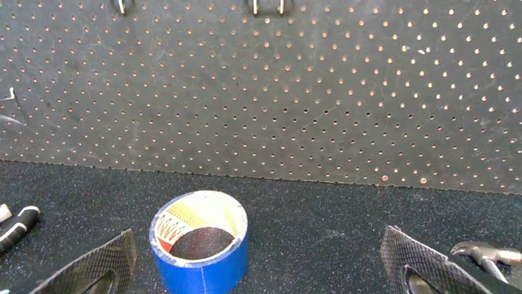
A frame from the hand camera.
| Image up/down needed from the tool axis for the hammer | down |
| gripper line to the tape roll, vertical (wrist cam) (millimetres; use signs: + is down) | 150 |
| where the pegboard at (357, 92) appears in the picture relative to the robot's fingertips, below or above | above |
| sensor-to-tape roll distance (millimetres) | 298 |
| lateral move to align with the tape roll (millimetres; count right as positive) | -71 |
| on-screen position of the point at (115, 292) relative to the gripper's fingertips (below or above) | below |
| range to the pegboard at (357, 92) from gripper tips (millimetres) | 267 |
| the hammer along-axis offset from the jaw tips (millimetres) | 110 |
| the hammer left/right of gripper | right |
